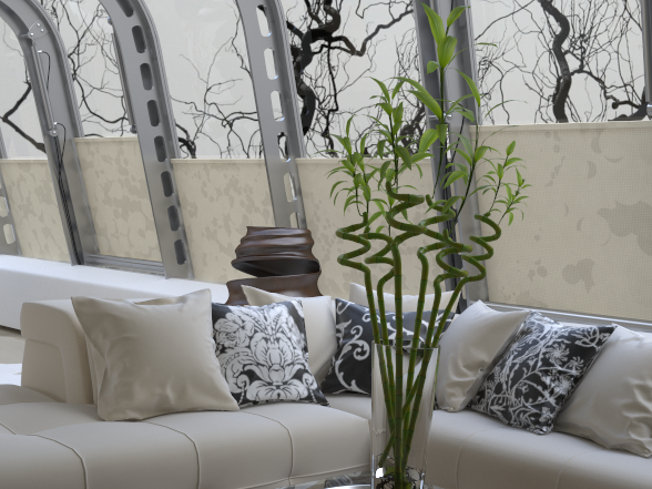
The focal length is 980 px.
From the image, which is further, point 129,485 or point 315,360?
point 315,360

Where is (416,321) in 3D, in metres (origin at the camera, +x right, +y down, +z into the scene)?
(0.27, 0.23, 2.92)

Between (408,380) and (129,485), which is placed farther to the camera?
(129,485)

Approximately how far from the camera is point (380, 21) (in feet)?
21.0

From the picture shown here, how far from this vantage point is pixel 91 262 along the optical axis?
9.53m

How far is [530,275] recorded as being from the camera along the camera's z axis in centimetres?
597

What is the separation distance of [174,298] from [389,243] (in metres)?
1.53

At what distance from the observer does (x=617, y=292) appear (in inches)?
219

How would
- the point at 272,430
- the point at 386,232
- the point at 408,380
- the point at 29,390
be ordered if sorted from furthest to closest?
the point at 386,232 → the point at 29,390 → the point at 272,430 → the point at 408,380

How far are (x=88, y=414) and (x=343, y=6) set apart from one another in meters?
3.70

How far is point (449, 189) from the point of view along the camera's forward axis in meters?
6.09

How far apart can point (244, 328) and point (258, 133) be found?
3.50 m

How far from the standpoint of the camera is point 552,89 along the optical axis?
18.4 feet

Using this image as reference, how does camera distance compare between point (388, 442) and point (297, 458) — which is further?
point (297, 458)

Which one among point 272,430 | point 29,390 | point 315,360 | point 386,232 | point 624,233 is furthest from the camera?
point 386,232

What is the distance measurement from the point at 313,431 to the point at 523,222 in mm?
2491

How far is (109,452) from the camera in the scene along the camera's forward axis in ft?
10.9

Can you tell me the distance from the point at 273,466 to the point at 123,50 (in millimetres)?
5050

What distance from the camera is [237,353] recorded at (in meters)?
4.18

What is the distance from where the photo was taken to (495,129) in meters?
5.87

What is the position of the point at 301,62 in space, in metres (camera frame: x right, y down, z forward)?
(-0.17, -1.28, 7.01)

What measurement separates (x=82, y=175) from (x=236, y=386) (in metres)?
5.76

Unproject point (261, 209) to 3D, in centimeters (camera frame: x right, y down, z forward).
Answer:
(-50, -27, 764)
